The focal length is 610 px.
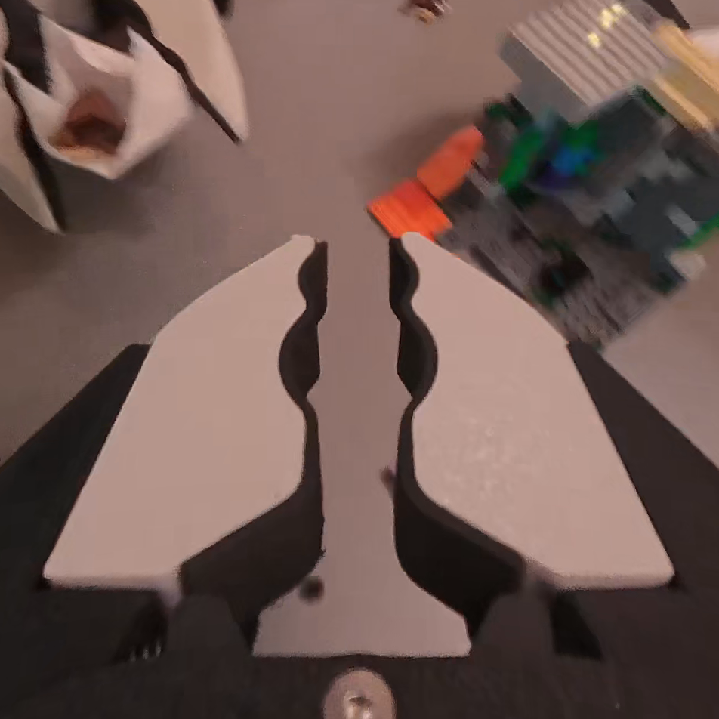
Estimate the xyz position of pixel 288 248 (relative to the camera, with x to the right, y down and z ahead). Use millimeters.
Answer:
(-14, -23, 117)

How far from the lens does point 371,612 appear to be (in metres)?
0.241

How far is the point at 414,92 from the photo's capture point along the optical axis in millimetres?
343

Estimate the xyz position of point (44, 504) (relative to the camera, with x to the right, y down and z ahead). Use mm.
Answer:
(-37, 16, 73)

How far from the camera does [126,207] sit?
280mm

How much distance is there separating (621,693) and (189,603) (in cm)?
4.0

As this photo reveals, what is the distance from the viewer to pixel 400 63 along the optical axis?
0.350 m

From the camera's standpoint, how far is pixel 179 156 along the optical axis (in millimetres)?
295

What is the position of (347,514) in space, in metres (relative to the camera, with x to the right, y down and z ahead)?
(-0.006, 0.058, 0.252)

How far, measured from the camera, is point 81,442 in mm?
80

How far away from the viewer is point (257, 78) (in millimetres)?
323

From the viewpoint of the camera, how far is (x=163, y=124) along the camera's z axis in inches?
7.62

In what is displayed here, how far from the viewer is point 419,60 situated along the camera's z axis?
13.93 inches
